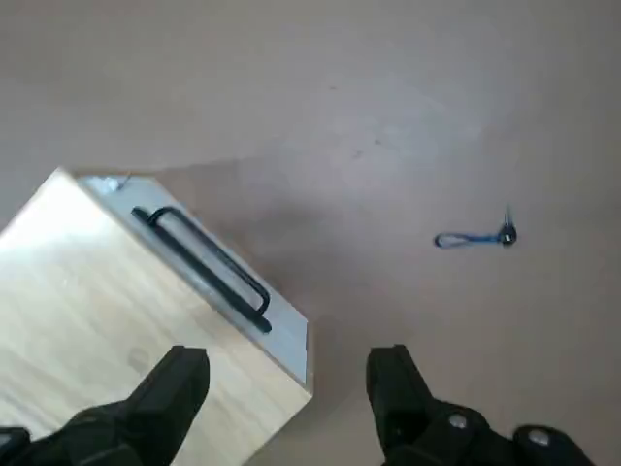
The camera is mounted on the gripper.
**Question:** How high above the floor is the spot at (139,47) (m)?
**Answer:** 0.000

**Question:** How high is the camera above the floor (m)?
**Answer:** 0.572

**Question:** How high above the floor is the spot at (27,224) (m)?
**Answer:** 0.206

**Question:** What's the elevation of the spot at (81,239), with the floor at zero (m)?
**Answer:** 0.206

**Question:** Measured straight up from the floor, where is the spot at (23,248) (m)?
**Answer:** 0.207

